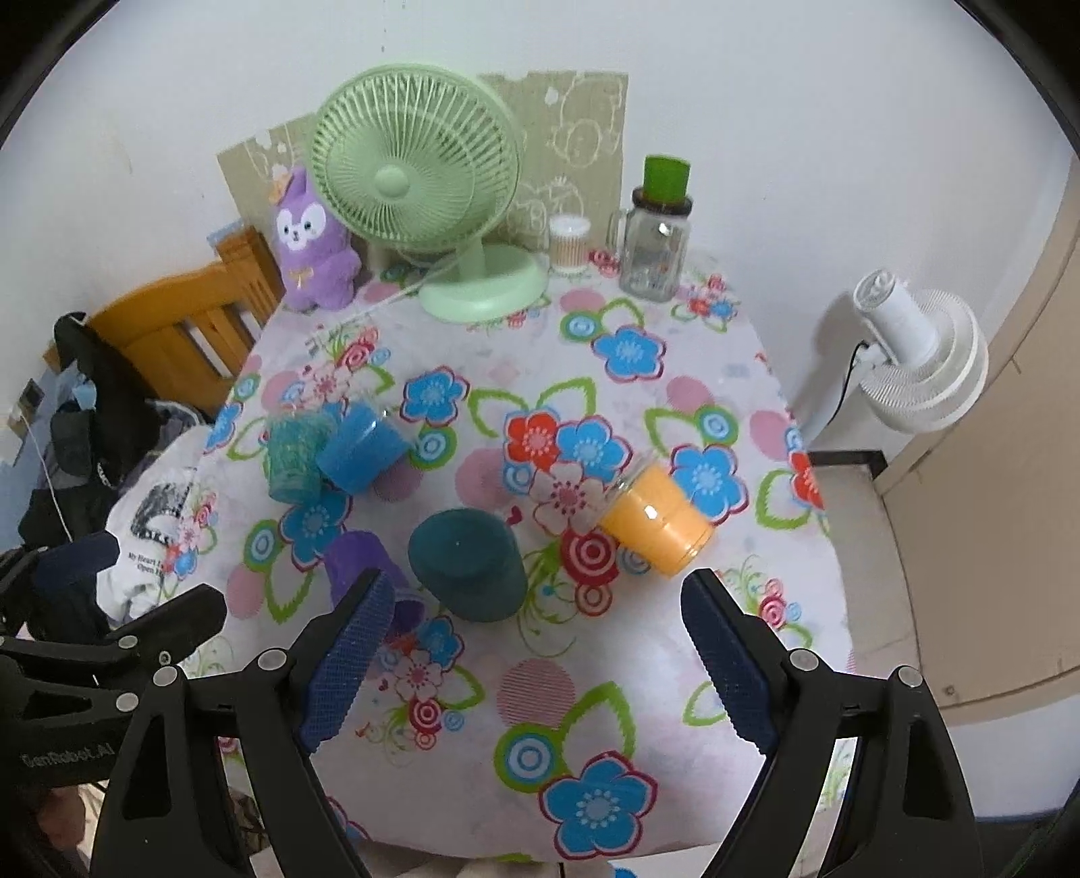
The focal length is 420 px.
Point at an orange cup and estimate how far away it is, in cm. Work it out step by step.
Location: (646, 513)
Edge pixels: (628, 547), (683, 492)
Size in pixels = √((683 − 628)² + (547 − 492)²) = 78 px
Actual size ≈ 5.7 cm
Depth = focal length × actual size / size in pixels = 420 × 5.7 / 78 = 30.7 cm
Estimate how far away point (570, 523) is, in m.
0.35
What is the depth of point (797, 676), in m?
0.06
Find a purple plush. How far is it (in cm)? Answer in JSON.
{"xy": [316, 260], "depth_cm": 46.6}
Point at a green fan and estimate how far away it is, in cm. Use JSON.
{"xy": [414, 153], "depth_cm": 26.8}
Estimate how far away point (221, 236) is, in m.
0.47
